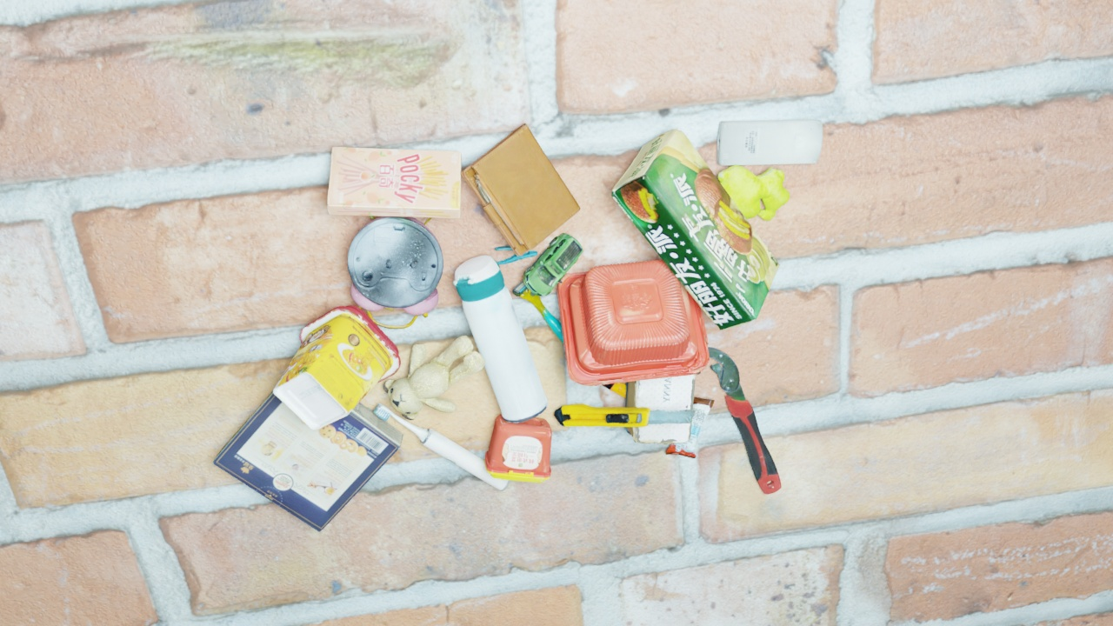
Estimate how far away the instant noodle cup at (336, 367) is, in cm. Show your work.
Edge pixels: (287, 406), (378, 325)
Actual size parallel to the image plane ~ 15.2 cm
Size in the image = sqrt((378 - 287)**2 + (406 - 325)**2) = 122 px
Focal length ~ 800 px
Depth = focal length * actual size / size in the image = 800 * 15.2 / 122 = 99.7 cm
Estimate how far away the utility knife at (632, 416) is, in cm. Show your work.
Edge pixels: (554, 415), (692, 415)
Actual size parallel to the image plane ~ 18.7 cm
Size in the image = 692 - 554 = 138 px
Depth = focal length * actual size / size in the image = 800 * 18.7 / 138 = 108.4 cm
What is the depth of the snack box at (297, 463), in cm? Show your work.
Edge pixels: (254, 412), (361, 487)
Actual size parallel to the image plane ~ 18.0 cm
Size in the image = sqrt((361 - 254)**2 + (487 - 412)**2) = 131 px
Depth = focal length * actual size / size in the image = 800 * 18.0 / 131 = 109.9 cm
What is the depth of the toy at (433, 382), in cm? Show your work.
Edge pixels: (467, 335), (405, 417)
Actual size parallel to the image plane ~ 13.6 cm
Size in the image = sqrt((467 - 405)**2 + (417 - 335)**2) = 103 px
Depth = focal length * actual size / size in the image = 800 * 13.6 / 103 = 105.6 cm
